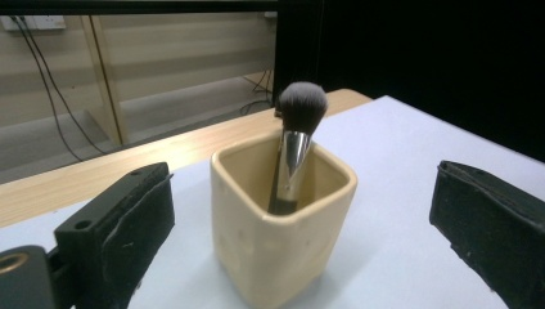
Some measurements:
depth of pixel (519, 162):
44 cm
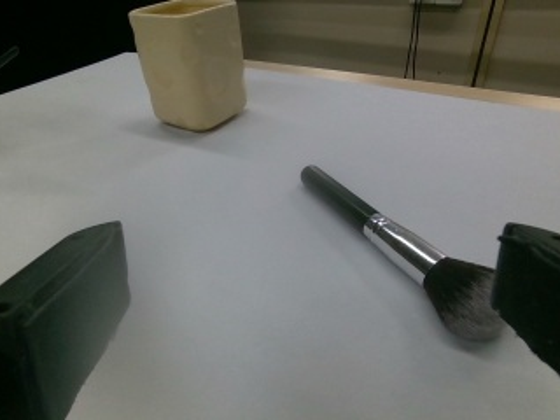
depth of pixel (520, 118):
36 cm
